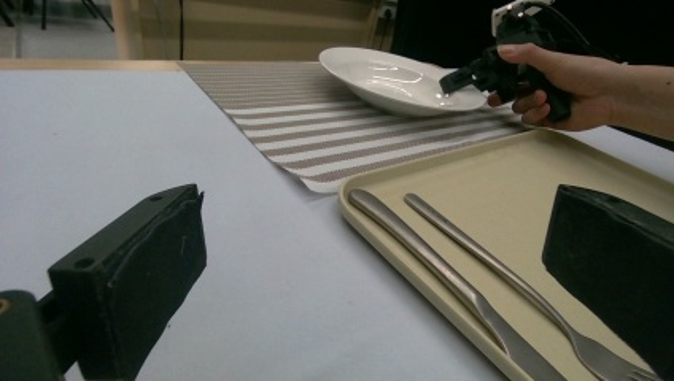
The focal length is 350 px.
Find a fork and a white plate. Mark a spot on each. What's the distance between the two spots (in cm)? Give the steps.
Fork: at (608, 365), depth ≈ 16.7 cm
White plate: at (395, 81), depth ≈ 50.1 cm
Gap across the image ≈ 24.9 cm
Depth gap = 50.1 - 16.7 = 33.4 cm
Straight-line distance = √(gap across the image² + depth gap²) = √(24.9² + 33.4²) = 41.7 cm
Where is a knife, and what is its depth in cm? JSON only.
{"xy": [525, 356], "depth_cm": 16.0}
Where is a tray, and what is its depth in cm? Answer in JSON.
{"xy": [490, 181], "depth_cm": 31.6}
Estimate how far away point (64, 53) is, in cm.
218.8
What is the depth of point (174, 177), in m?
0.231
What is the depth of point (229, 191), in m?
0.230
